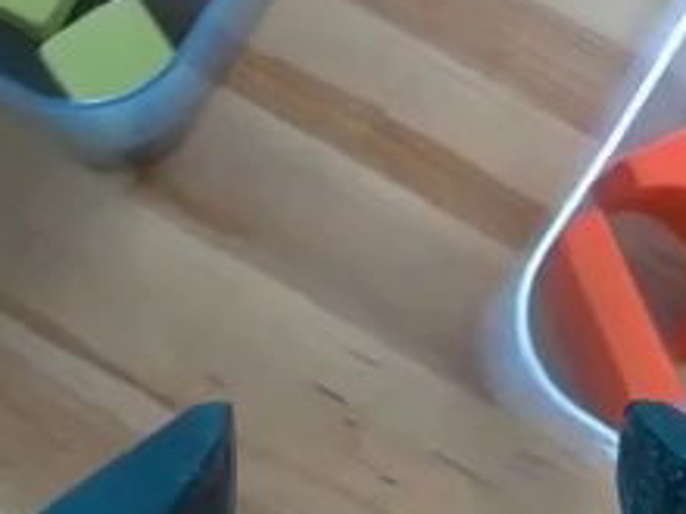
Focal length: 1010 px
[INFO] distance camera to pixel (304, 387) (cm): 29
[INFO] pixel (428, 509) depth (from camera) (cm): 28
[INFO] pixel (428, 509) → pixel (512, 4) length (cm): 16
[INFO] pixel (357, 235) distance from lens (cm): 30
